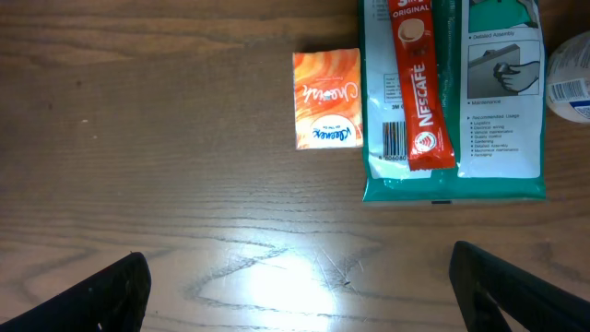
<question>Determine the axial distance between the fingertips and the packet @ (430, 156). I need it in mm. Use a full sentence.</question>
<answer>The fingertips would draw level with the packet @ (430, 156) after a forward move of 137 mm.</answer>
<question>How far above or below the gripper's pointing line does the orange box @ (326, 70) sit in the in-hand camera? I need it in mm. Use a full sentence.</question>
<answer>For the arm to point straight at the orange box @ (326, 70), its up/down shift in the gripper's own frame is 43 mm up.</answer>
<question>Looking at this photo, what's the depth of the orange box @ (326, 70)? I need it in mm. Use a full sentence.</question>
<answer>The orange box @ (326, 70) sits 222 mm from the camera.</answer>
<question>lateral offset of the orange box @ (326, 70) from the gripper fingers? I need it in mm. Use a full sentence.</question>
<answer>The side-to-side move that centers the gripper on the orange box @ (326, 70) is 25 mm right.</answer>
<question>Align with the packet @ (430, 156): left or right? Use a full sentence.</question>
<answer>Compared with the jaws, the packet @ (430, 156) is off to the right.</answer>
